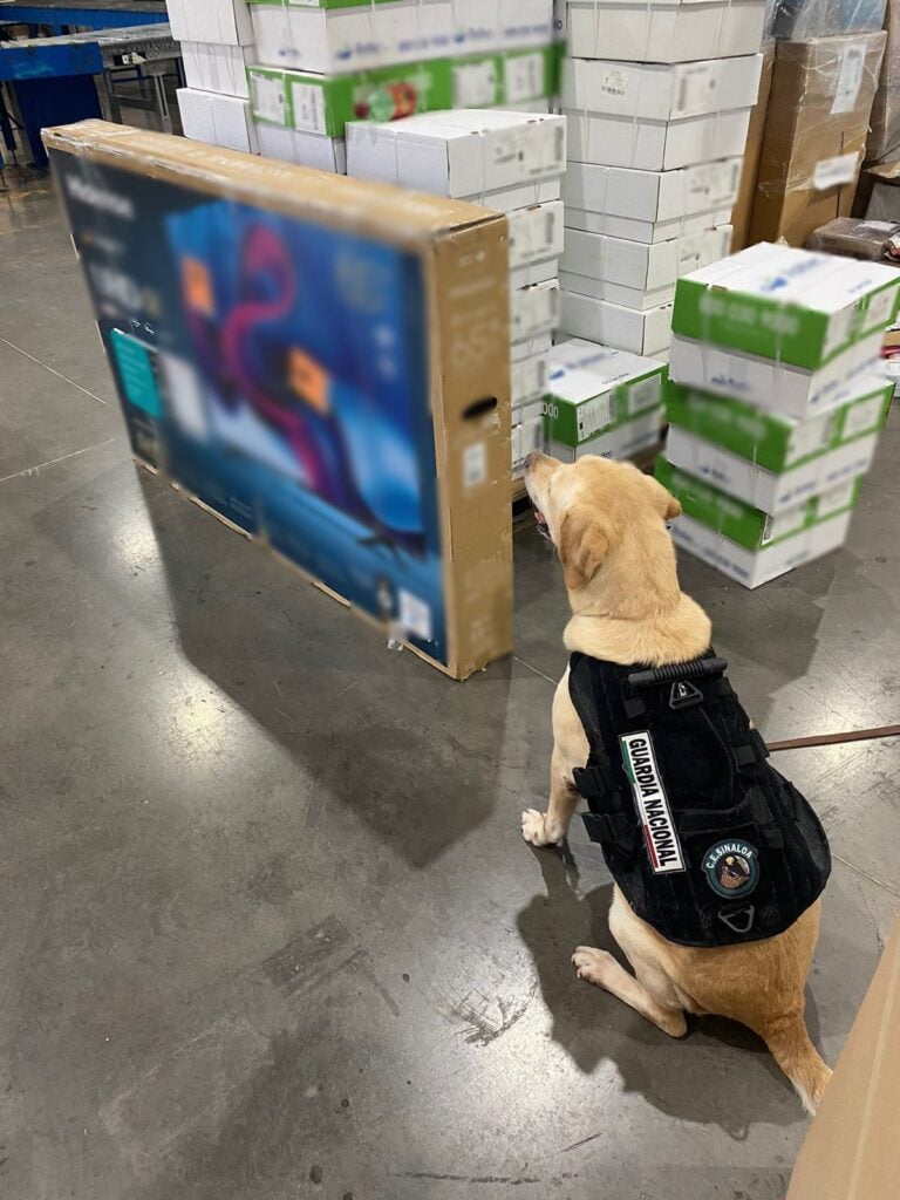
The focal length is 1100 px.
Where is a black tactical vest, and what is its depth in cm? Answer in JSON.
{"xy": [694, 804], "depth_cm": 131.9}
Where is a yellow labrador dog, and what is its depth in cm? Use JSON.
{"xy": [652, 636], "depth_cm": 135.0}
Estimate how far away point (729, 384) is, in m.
0.809
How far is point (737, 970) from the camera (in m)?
1.334
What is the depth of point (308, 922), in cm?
165.9
